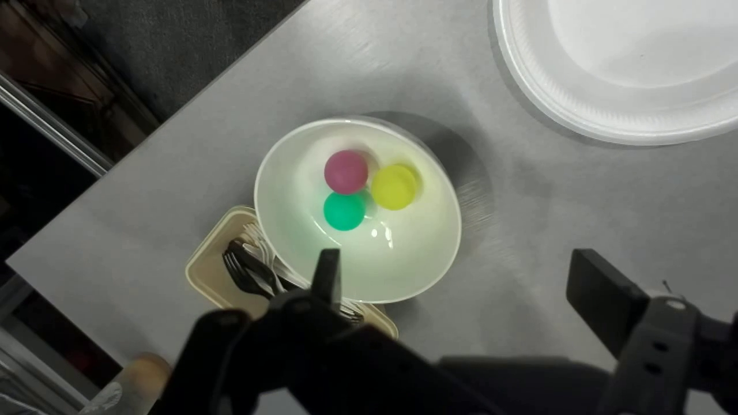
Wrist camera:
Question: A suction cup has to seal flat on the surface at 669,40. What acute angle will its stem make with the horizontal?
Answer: 89°

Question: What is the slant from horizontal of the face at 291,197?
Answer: 66°

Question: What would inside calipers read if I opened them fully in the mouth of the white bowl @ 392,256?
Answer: 168 mm

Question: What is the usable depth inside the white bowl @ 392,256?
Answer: 63 mm

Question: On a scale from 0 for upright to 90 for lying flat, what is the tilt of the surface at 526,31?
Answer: 56°

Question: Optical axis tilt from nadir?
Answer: 33°

